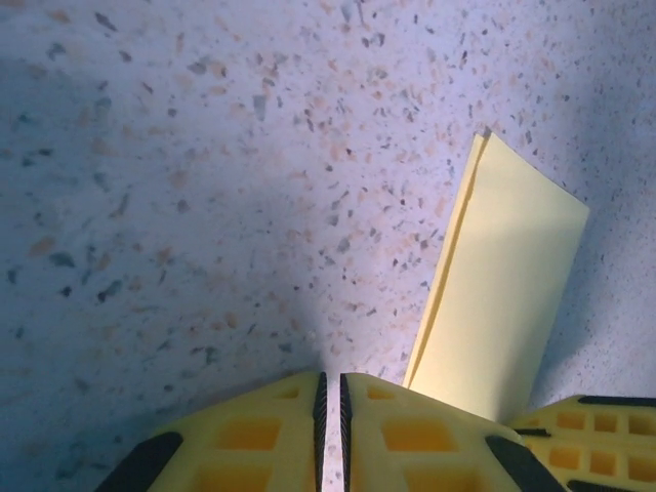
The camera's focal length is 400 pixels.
Measured from the camera, the closer of the folded paper located at <502, 297> and point <622, 322> is the folded paper located at <502, 297>.
Relative to the camera, point <212, 224> sits at a depth of 7.1 centimetres.
Point <83, 271> sits 6.0 centimetres from the camera.
Looking through the camera, point <206, 171> is about 6.8 centimetres away.
Point <176, 268> has a depth from the camera of 6.8 centimetres.
From the look of it, point <75, 321> is 6.0 centimetres from the camera.
